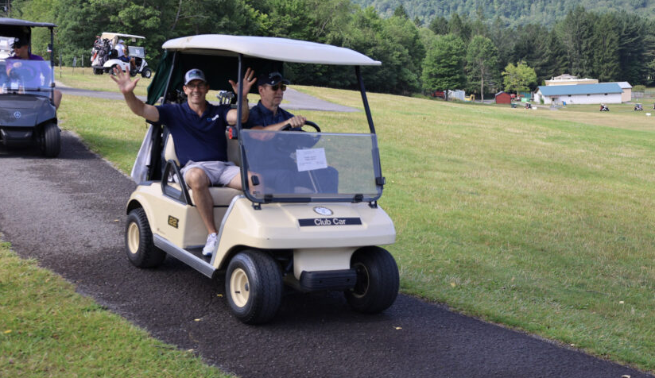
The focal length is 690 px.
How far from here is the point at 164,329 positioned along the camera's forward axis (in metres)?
5.09

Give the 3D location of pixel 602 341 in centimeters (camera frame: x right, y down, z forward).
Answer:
(228, 126, 576)

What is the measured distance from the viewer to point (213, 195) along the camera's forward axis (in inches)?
230

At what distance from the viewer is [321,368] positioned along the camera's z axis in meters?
4.61

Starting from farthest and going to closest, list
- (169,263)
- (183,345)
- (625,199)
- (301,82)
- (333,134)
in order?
(301,82), (625,199), (169,263), (333,134), (183,345)

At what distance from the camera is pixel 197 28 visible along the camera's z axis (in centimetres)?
6596

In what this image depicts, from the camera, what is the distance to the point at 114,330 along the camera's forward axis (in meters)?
4.91

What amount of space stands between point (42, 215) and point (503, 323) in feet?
18.0

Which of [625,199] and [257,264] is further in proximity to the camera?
[625,199]

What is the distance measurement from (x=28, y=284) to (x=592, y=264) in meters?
7.02

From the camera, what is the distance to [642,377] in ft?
16.4

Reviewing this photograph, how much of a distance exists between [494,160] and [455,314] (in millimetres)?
14135

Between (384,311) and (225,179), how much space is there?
176 cm

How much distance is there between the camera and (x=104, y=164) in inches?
475

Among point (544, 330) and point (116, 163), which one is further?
point (116, 163)

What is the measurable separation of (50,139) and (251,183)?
780 cm

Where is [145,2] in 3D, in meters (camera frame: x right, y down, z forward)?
(-16.05, -16.47, 61.05)

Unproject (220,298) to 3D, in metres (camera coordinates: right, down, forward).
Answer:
(-0.90, 0.92, 5.88)

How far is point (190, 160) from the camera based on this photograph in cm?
618

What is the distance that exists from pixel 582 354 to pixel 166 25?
6188 centimetres

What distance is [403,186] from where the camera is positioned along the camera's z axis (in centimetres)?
1382

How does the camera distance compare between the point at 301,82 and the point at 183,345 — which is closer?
the point at 183,345

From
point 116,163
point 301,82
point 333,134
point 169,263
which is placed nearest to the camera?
point 333,134
